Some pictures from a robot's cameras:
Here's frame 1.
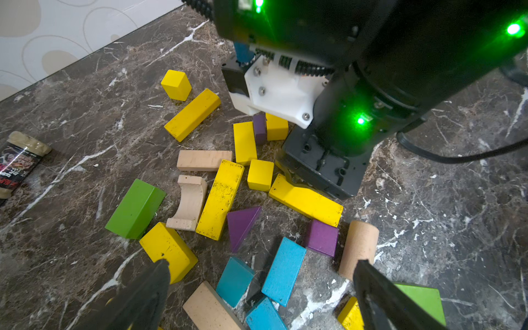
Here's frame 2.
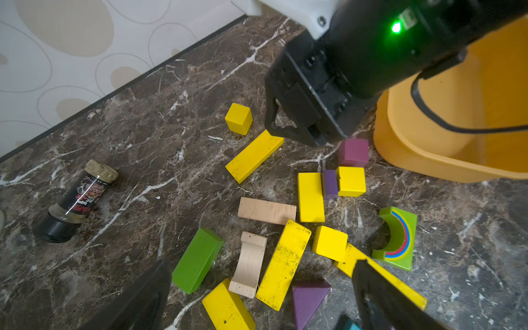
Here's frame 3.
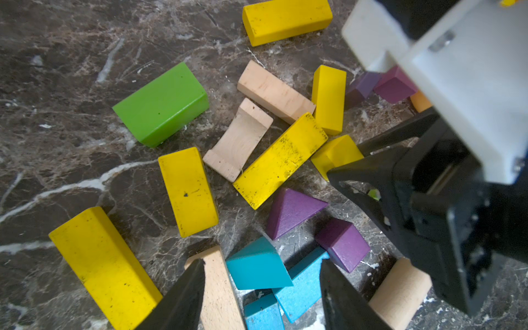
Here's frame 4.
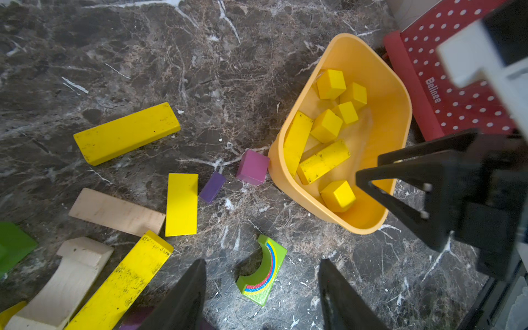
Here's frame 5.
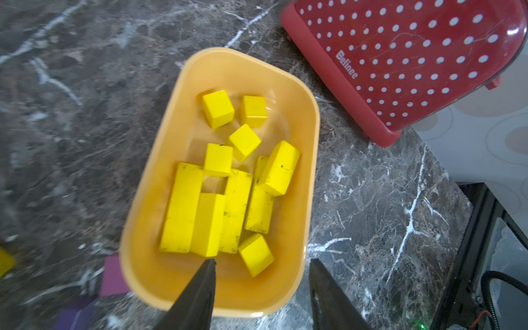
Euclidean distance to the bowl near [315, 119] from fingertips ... 17.9 cm
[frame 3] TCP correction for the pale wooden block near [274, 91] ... 1.2 cm right, then 6.7 cm up
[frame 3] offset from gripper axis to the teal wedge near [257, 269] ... 0.3 cm left, then 4.8 cm down
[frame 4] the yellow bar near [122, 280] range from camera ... 16.0 cm
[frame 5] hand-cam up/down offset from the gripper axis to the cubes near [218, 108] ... 4.2 cm up
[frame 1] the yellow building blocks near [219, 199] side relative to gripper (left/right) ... left
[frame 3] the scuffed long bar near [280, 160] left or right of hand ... right
